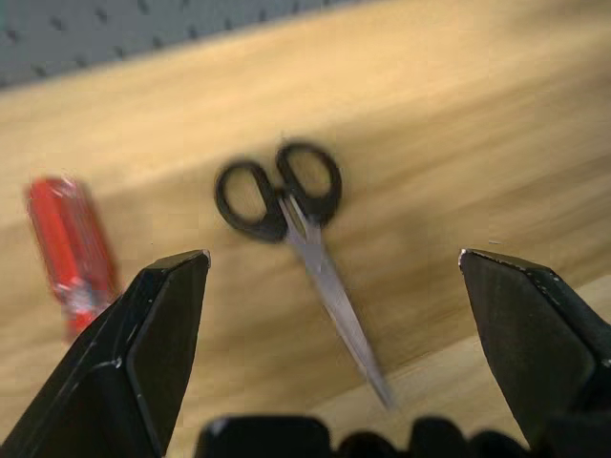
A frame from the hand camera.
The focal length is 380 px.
Checking: how far is the point at (528, 347) from my camera right now?
Options: 19.2cm | 12.1cm | 30.7cm | 7.6cm
=> 7.6cm
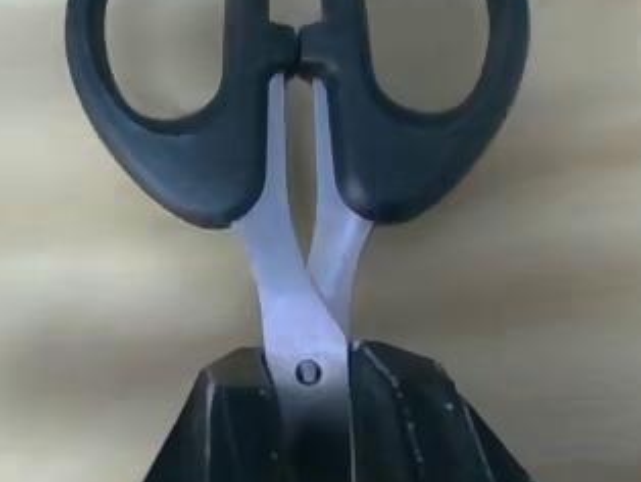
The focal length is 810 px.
Checking: how far is the point at (72, 436) from my camera right now?
Options: 2.4cm | 23.2cm | 10.9cm | 5.1cm
=> 10.9cm
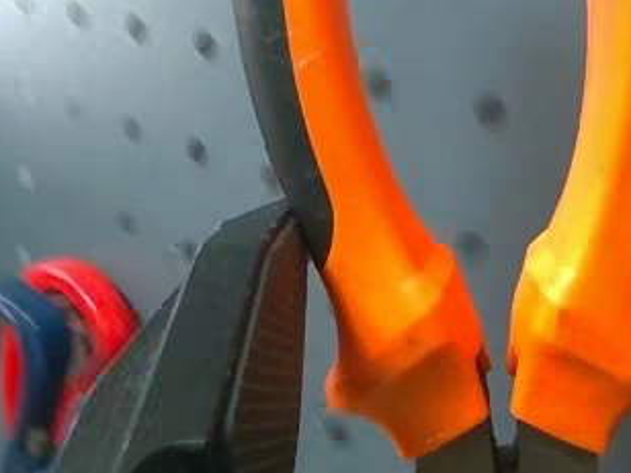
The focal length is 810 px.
Checking: how far is the point at (410, 115) from my camera right now?
Options: 14.4cm | 24.8cm
=> 14.4cm
